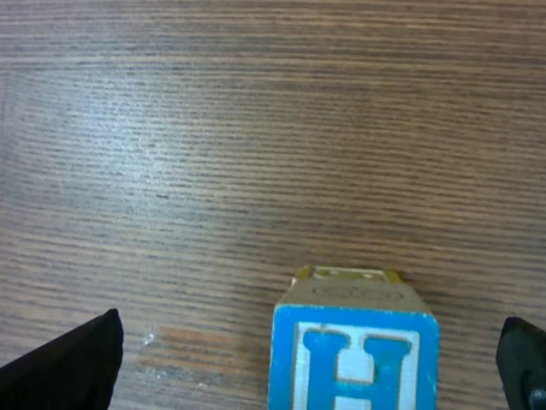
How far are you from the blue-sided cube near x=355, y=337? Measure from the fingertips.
2.7 centimeters

